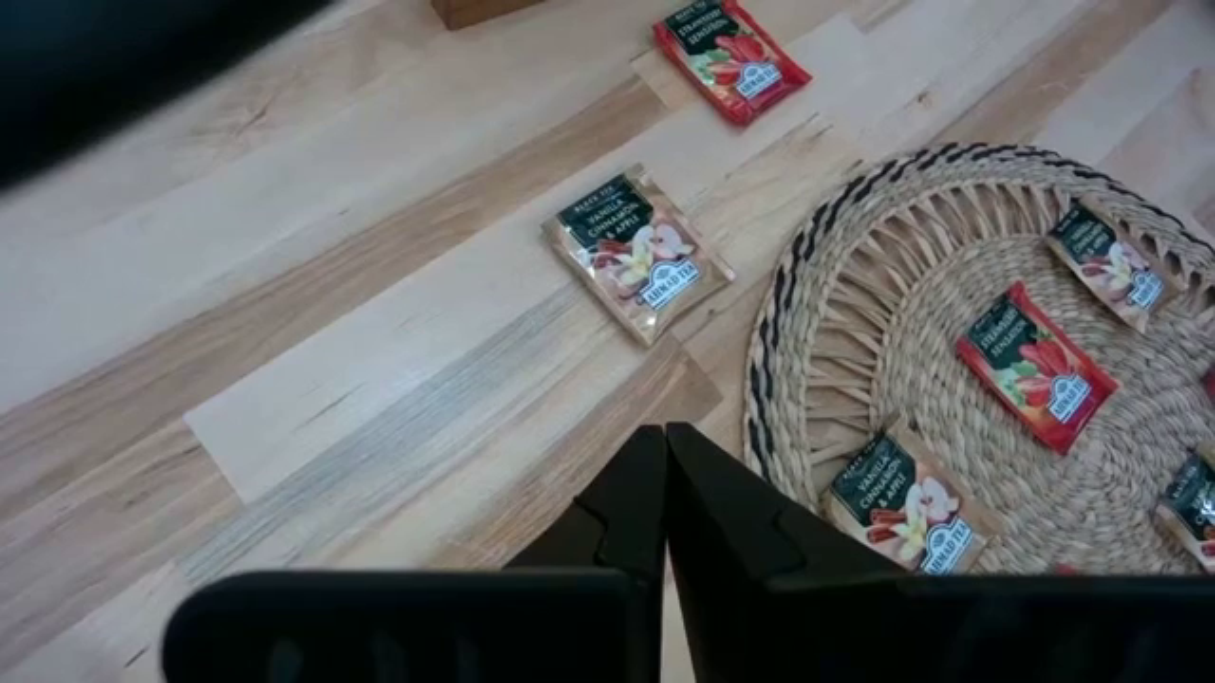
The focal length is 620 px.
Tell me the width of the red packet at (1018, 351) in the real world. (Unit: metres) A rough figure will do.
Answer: 0.07m.
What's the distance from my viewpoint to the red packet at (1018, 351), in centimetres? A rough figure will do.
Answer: 31cm.
